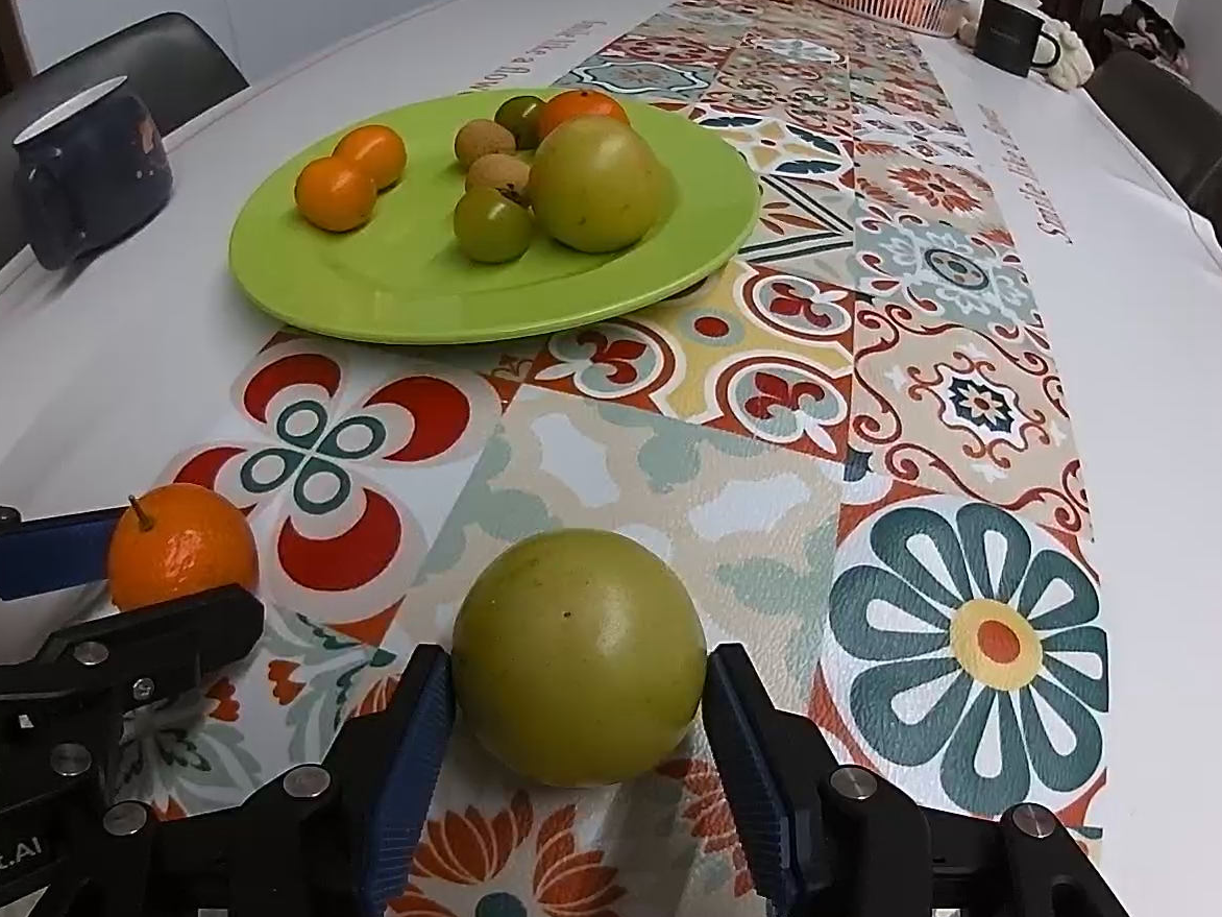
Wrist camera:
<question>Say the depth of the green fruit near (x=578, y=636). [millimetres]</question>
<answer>The green fruit near (x=578, y=636) sits about 101 millimetres away.</answer>
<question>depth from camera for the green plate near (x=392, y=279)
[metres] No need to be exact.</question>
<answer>0.22 metres, roughly.</answer>
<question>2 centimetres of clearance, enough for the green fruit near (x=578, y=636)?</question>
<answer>no</answer>
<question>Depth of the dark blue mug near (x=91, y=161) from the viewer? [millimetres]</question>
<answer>Roughly 230 millimetres from the viewpoint.</answer>
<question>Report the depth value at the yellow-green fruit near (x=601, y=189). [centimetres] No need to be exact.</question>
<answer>I'd say 20 centimetres.</answer>
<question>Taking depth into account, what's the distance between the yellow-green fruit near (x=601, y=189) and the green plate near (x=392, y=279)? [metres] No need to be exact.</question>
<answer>Around 0.08 metres, point to point.</answer>
